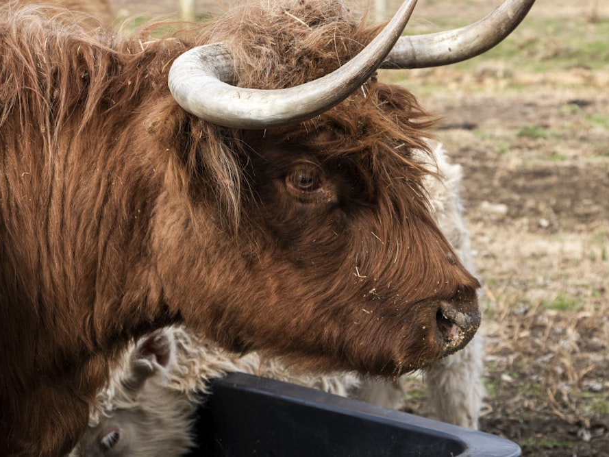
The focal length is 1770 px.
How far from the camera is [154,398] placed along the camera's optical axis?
791 centimetres

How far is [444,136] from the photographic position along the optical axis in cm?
2174

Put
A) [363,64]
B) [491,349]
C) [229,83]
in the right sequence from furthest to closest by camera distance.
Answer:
[491,349] > [229,83] > [363,64]

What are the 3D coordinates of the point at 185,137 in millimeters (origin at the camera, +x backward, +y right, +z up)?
(-5358, -360, 275)

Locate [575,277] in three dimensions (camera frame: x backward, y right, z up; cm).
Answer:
(-1354, 207, -38)

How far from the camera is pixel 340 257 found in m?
5.76

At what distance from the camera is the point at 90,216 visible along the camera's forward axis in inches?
226

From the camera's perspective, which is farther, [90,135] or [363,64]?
[90,135]

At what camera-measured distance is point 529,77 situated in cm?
2953

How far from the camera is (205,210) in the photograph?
5.59 metres

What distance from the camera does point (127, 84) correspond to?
581 centimetres

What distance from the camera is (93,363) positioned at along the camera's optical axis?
6233mm

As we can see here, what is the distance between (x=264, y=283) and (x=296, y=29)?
2.71ft

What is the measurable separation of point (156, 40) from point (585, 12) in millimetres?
38328

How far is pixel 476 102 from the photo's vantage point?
2620 centimetres

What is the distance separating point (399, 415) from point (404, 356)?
3.08 feet

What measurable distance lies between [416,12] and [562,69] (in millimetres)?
8568

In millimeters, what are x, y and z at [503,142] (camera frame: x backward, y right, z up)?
(-21357, 2394, 1040)

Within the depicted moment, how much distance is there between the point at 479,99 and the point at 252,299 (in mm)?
21268

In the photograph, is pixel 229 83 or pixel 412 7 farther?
pixel 229 83

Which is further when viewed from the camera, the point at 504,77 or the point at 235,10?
the point at 504,77

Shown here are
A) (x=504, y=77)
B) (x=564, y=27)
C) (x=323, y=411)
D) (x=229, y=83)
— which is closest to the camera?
(x=229, y=83)

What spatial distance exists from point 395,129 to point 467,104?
20173 mm
